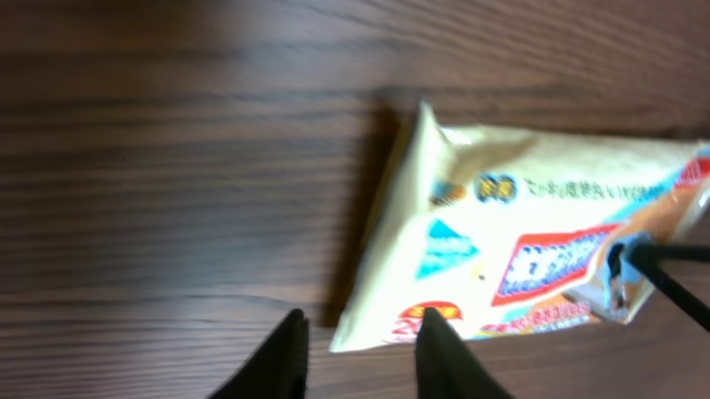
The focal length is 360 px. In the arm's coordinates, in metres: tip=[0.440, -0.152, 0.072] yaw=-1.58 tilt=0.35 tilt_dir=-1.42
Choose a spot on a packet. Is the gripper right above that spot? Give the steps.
Packet: at (516, 203)
Going straight down, the gripper lands at: (296, 210)
Offset right in the image ≈ 0.087 m
Offset up in the image ≈ 0.008 m
Image right, in the arm's axes = (cos(yaw), sin(yaw)) = (cos(-1.58), sin(-1.58)) = (-0.009, -1.000)
Image up, in the arm's axes = (-sin(yaw), cos(yaw)) = (1.000, -0.009)
Move = offset right × image right + offset up × image up = 0.087 × (-0.009, -1.000) + 0.008 × (1.000, -0.009) = (0.007, -0.087) m
Goal = tip + move = (0.440, -0.152) + (0.007, -0.087) = (0.447, -0.239) m
Length of the move = √(0.007² + (-0.087)²) = 0.087 m
Lined up (within 0.02 m)? 0.087 ≥ 0.02, so no
